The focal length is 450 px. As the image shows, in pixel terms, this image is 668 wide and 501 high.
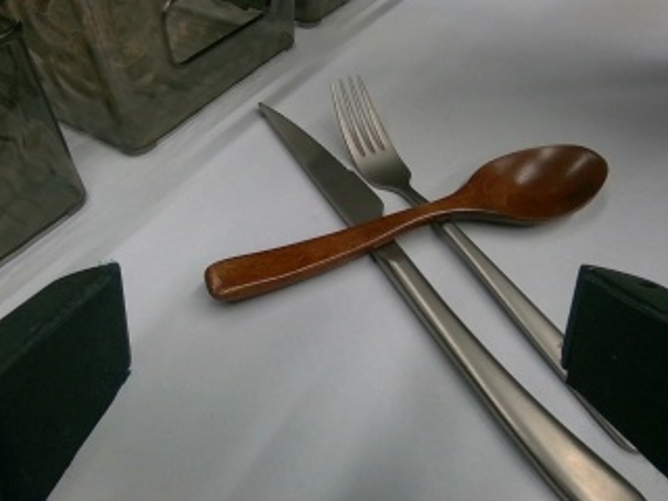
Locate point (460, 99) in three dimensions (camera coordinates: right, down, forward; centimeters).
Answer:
(7.4, -8.9, 27.2)

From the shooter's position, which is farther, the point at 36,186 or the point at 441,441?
the point at 36,186

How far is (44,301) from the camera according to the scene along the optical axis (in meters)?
0.066

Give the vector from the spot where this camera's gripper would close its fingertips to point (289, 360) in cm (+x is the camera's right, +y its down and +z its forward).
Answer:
(-1.8, 3.0, 4.2)

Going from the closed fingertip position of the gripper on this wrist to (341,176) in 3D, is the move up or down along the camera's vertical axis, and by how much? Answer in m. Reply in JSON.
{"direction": "up", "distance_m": 0.042}

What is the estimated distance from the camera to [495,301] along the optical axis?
0.176 metres

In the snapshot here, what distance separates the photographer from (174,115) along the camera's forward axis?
9.00 inches

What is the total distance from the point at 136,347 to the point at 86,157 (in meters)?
0.117

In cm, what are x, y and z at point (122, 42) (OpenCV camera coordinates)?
(-9.0, -8.9, 18.7)

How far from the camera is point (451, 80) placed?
0.937 ft

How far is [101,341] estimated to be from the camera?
0.072m

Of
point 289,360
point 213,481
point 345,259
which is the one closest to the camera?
point 213,481

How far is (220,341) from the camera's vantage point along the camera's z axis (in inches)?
6.24

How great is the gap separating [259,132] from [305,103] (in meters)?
0.038

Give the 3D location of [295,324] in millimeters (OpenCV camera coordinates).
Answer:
(-14, 27, 165)

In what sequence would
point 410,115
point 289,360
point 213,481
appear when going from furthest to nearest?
point 410,115, point 289,360, point 213,481

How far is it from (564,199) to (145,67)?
194 mm

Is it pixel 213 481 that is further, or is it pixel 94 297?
pixel 213 481

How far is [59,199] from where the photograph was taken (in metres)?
0.185

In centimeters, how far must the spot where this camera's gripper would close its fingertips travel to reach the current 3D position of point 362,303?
6.1

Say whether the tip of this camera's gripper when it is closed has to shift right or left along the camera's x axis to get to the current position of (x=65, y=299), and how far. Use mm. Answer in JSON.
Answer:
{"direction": "left", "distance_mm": 43}

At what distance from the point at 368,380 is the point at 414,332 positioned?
26 mm

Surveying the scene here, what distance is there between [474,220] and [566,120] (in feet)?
0.358

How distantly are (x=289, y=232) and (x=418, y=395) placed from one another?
85mm

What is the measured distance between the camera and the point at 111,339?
2.96 inches

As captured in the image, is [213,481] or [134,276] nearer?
[213,481]

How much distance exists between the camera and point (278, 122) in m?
0.239
